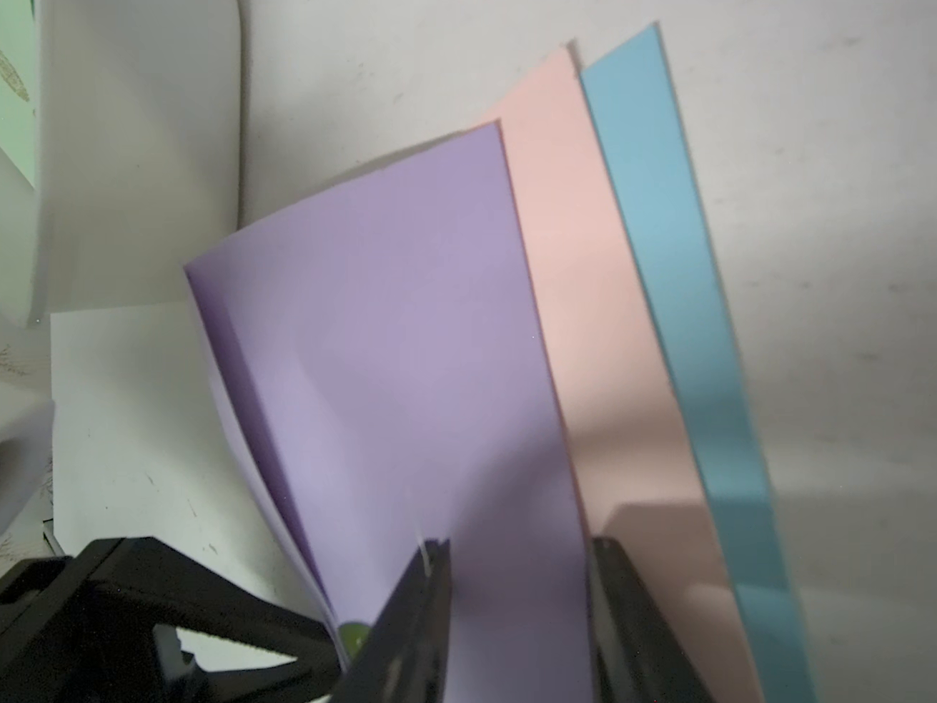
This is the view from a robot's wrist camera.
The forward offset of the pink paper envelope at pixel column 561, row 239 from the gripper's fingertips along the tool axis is 1.3 inches.
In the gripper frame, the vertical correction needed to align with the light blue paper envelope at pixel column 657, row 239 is 2.2 inches up.
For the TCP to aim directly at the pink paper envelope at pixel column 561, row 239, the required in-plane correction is 0.4 inches right and 2.1 inches up.
